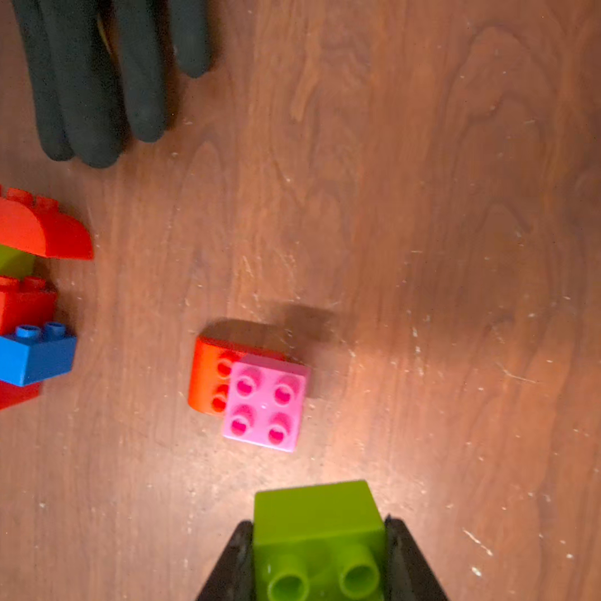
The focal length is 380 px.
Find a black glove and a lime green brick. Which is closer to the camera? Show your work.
Black glove: at (72, 71), depth ≈ 17.1 cm
Lime green brick: at (318, 526), depth ≈ 8.6 cm
Comparison: 8.6 < 17.1
Closer to the camera: lime green brick
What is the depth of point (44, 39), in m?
0.17
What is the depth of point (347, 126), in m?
0.18
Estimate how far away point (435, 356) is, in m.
0.19
